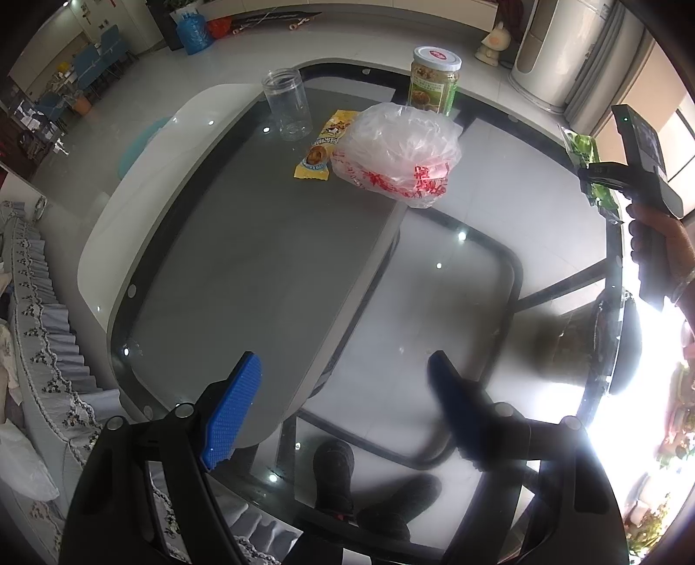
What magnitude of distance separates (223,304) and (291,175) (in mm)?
203

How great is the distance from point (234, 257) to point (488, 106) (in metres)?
0.48

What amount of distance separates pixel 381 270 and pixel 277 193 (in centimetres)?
43.9

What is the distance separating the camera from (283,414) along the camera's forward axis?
0.929 feet

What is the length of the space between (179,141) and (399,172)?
49.0 cm

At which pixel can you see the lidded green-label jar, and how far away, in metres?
[434, 81], 0.231 metres

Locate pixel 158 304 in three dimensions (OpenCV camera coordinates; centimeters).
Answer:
(-27.4, 2.2, 32.6)

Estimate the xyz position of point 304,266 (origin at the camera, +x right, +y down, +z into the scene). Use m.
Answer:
(-0.047, -0.028, 0.322)

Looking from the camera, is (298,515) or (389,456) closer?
(298,515)

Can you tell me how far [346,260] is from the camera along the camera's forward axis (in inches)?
12.64

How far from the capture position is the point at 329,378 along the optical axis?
0.68m

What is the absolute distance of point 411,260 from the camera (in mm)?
734

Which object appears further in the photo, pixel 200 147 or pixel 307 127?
pixel 200 147

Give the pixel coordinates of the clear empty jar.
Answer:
[287,104]

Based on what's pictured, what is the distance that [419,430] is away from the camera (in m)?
0.62

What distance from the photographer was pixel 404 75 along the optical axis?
1.181 ft

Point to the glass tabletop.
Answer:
[260,260]

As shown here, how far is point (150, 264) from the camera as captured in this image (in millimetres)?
324

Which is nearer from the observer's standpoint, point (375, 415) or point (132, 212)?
point (132, 212)

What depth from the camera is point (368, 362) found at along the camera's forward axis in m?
0.68

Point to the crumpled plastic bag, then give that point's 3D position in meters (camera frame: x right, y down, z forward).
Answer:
[397,152], at (0.051, -0.130, 0.225)
